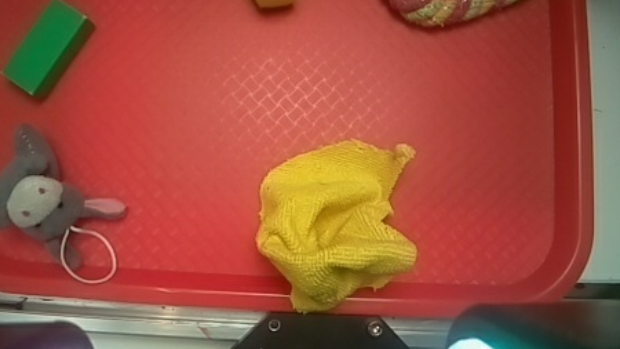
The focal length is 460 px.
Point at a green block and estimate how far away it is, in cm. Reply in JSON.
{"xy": [47, 46], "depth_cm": 28.9}
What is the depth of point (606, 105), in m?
0.291
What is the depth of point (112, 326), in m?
0.286
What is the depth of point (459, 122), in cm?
29.0
